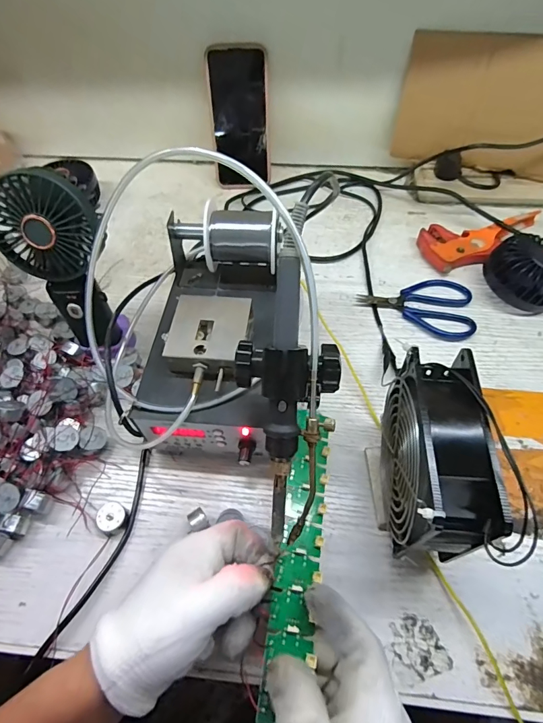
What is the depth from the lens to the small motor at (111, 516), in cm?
32.6
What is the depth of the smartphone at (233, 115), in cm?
55.4
